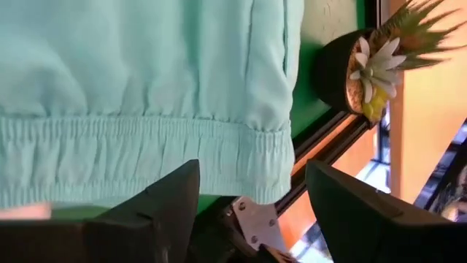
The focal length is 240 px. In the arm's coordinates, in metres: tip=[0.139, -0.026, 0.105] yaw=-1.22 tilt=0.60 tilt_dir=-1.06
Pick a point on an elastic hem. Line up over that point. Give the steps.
Elastic hem: at (131, 149)
Where the gripper would land: (170, 124)
Gap right in the image ≈ -0.032 m
Gap up in the image ≈ -0.016 m
Image right, in the arm's axes = (cos(yaw), sin(yaw)) = (cos(-1.22), sin(-1.22)) = (0.344, -0.939)
Image up, in the arm's axes = (-sin(yaw), cos(yaw)) = (0.939, 0.344)
Move = gap right * image right + gap up * image up = -0.032 * (0.344, -0.939) + (-0.016) * (0.939, 0.344) = (-0.026, 0.025) m
New position = tip + move = (0.139, -0.026) + (-0.026, 0.025) = (0.113, -0.001) m
Length of the move = sqrt((-0.026)^2 + 0.025^2) = 0.036 m
Already lined up (within 0.02 m)? 0.036 >= 0.02, so no
